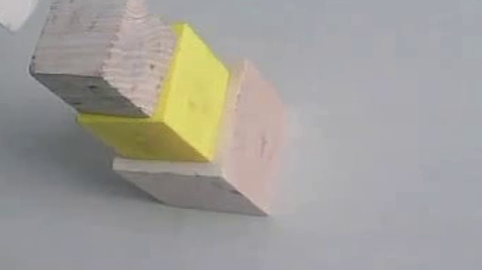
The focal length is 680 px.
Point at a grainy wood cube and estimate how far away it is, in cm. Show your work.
Position in the image: (102, 57)
Endpoints: (43, 30), (167, 71)
Apparent span = √((167 - 43)² + (71 - 30)²) = 131 px
Physical span ≈ 6.8 cm
Depth = focal length · physical span / apparent span = 680 · 6.8 / 131 = 35.3 cm
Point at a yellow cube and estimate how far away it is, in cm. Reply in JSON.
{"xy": [180, 131], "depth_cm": 37.1}
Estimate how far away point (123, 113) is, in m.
0.36
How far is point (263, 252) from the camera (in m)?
0.45
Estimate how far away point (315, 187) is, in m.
0.45
